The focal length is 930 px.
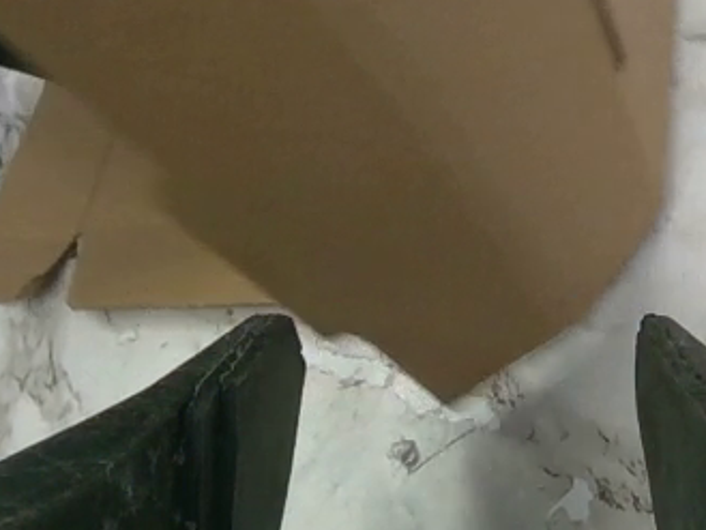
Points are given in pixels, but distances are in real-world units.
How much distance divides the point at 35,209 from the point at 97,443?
0.18 m

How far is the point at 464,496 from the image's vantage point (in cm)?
18.3

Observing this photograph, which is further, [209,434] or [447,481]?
[447,481]

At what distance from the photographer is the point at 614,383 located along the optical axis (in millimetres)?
178

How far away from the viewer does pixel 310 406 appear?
0.21 meters

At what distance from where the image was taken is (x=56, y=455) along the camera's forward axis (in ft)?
0.31

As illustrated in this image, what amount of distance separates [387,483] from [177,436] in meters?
0.10

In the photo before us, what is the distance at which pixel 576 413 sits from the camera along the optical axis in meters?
0.18

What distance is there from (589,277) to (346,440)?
0.06m

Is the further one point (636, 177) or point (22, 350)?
point (22, 350)

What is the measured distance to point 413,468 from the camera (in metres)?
0.19

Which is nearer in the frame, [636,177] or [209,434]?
[209,434]

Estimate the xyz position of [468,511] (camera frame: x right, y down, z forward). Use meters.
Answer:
(0.023, 0.048, 0.181)

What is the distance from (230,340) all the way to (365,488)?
71mm

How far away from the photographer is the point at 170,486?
0.315 ft

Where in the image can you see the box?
(357, 41)

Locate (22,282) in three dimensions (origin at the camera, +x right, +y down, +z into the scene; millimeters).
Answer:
(-85, 4, 259)

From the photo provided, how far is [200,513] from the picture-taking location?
10.4 centimetres
